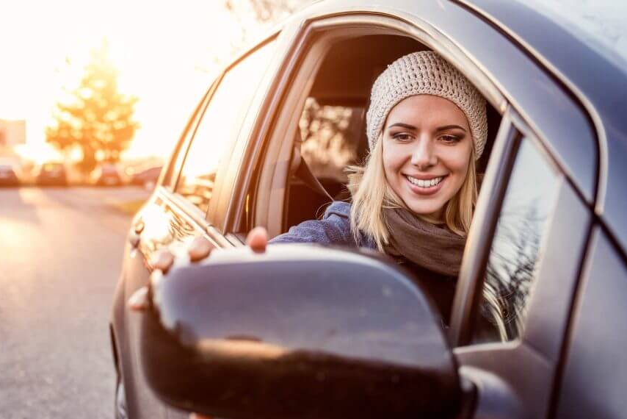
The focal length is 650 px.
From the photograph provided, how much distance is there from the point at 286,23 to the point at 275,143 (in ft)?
1.32

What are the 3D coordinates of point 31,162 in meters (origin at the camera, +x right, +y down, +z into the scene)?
(-30.25, -5.08, 69.27)

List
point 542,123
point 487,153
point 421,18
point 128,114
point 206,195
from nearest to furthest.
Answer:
point 542,123, point 421,18, point 487,153, point 206,195, point 128,114

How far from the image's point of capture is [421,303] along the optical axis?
29.0 inches

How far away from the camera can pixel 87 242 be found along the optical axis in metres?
12.9

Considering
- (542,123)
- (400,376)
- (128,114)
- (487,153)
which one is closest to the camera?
(400,376)

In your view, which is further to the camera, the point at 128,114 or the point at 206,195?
the point at 128,114

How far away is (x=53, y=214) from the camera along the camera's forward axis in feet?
64.8

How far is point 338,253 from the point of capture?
2.57 feet

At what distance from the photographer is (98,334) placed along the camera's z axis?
19.7ft

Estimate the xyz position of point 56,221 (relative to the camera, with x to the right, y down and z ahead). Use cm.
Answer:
(-681, 32, 1711)

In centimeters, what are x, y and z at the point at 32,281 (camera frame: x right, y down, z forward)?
(-363, 92, 837)

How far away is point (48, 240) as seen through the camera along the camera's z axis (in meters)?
12.8

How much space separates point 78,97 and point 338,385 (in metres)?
64.2

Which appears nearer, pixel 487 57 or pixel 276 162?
pixel 487 57

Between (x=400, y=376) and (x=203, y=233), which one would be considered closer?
(x=400, y=376)

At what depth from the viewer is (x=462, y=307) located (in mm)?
990

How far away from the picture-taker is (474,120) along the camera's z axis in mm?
1719

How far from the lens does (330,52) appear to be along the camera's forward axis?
7.82 ft

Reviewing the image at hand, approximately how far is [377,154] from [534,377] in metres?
1.13

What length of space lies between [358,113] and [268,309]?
7.54 ft

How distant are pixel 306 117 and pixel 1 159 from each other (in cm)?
6522

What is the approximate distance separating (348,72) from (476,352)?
2054 mm
